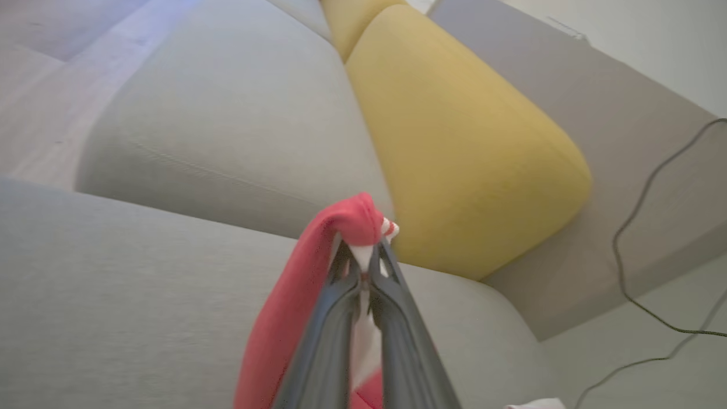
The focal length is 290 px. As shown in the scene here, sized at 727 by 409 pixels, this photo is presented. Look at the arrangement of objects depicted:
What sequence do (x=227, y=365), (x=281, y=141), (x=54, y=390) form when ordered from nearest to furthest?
(x=54, y=390) → (x=227, y=365) → (x=281, y=141)

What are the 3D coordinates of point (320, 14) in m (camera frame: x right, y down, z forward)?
(-0.256, -1.147, 1.732)

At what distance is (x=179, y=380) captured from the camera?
202 millimetres

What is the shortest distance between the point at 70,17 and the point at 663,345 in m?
2.041

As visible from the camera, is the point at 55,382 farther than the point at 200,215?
No

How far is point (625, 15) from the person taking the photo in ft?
3.131

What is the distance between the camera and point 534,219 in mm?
629

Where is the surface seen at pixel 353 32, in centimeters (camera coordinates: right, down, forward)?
(-5.2, -85.3, 143.2)

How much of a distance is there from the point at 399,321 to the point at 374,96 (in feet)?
3.468

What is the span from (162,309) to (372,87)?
100.8 centimetres

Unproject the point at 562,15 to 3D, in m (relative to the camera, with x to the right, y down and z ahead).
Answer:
(0.818, -0.779, 1.155)

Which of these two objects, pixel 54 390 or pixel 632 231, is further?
pixel 632 231

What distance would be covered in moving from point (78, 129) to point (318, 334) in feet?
3.265

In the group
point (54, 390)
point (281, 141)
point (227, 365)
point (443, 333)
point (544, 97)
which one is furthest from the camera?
point (544, 97)

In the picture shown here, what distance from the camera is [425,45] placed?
3.039ft

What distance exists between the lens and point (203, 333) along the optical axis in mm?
235

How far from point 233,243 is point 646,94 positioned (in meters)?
0.886

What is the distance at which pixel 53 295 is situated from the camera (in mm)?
196

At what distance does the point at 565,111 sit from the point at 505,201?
1.324ft

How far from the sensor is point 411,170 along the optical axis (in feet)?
2.438

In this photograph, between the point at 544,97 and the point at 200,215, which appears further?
the point at 544,97

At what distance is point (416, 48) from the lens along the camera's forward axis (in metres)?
0.944

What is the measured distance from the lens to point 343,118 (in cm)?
80.1
